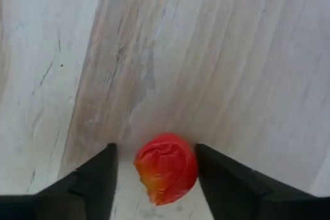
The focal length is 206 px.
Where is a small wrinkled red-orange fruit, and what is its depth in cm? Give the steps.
Location: (166, 167)
Edge pixels: (154, 138), (182, 196)
Span in pixels = sqrt((182 - 154)^2 + (196 - 138)^2) = 64 px
Real span: about 2.8 cm
Depth = focal length * real span / span in pixels = 206 * 2.8 / 64 = 9.0 cm
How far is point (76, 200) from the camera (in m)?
0.055
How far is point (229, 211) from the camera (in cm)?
7.3
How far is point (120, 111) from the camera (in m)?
0.098
